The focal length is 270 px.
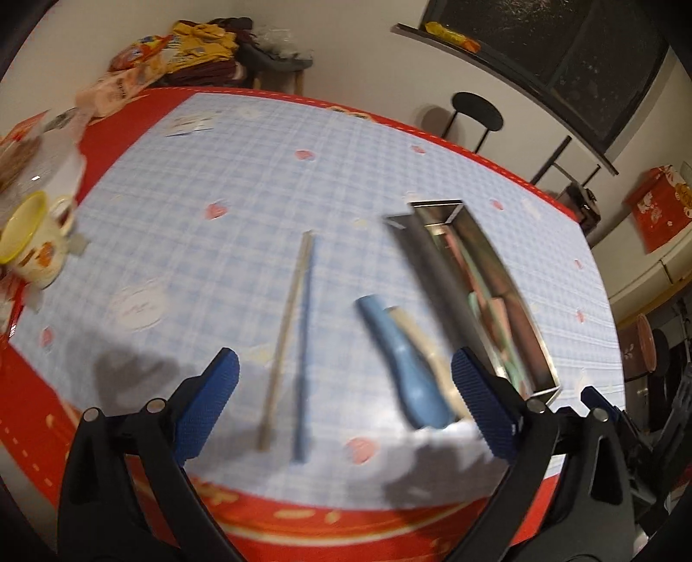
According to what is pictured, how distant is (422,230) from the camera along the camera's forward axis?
291 millimetres

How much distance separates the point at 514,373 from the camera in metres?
0.225

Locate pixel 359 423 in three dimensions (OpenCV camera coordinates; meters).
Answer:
(0.012, 0.126, 0.205)

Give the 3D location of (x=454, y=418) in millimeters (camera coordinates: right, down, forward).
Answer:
(103, 134, 213)

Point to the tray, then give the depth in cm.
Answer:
(437,281), 29.1 cm

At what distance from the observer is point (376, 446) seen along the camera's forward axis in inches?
7.76

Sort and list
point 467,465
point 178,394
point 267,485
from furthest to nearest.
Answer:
point 467,465 > point 267,485 > point 178,394

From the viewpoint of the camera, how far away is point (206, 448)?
16.3 centimetres

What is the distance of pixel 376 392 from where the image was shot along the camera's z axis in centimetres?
22.3

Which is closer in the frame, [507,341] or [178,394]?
[178,394]

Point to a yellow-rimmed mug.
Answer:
[30,242]

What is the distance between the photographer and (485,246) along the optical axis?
308mm

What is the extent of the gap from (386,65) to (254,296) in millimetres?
1183

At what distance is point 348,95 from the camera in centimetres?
104.2

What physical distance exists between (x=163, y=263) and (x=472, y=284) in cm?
35.7

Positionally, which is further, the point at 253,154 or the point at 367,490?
the point at 253,154

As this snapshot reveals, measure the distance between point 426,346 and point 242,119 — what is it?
1.505 ft

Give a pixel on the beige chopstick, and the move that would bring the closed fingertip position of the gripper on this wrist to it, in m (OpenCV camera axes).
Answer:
[283, 342], offset (-0.055, 0.022, 0.096)

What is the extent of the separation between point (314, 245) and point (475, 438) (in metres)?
0.272

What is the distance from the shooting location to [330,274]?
27.3 centimetres
